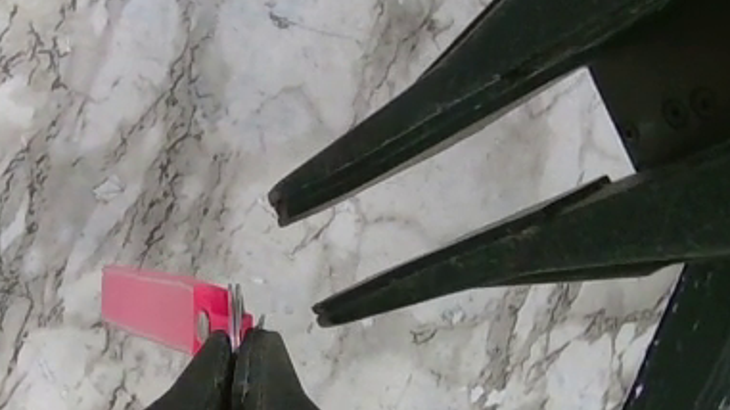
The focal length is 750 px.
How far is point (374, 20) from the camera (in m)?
0.32
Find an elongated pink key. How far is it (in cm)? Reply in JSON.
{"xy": [175, 311], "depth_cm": 18.5}
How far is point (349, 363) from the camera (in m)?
0.33
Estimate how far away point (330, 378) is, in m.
0.32
